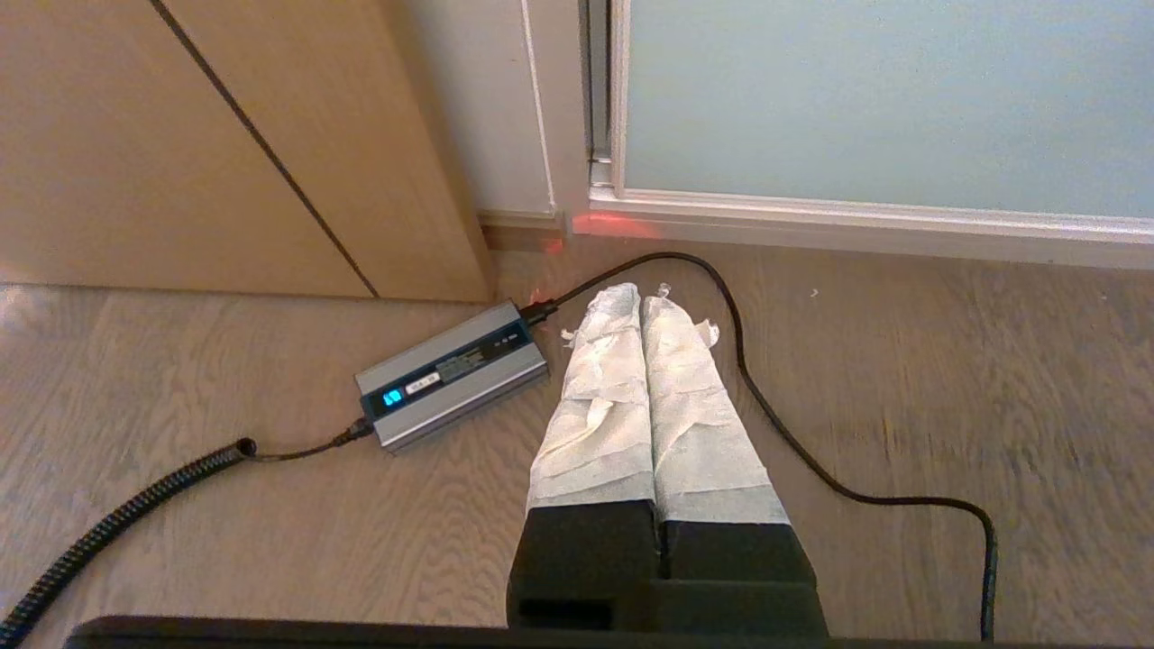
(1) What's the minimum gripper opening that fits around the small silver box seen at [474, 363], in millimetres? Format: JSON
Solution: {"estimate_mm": 113}
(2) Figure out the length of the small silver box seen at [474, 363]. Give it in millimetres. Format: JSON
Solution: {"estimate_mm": 229}
